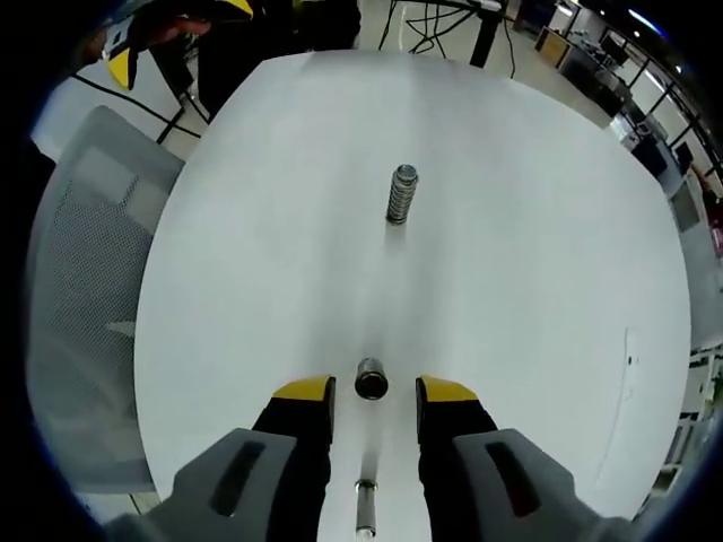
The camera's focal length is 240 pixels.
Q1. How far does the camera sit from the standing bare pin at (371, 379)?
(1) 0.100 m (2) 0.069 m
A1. 1

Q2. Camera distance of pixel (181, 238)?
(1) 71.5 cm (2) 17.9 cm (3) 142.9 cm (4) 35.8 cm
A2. 2

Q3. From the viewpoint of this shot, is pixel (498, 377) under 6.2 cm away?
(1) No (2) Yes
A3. 1

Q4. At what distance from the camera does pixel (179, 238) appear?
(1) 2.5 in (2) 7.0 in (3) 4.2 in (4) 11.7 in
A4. 2

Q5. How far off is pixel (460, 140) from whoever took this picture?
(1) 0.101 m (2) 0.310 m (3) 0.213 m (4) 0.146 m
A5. 3

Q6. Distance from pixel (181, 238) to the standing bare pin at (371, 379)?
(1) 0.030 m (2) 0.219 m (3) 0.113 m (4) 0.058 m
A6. 2

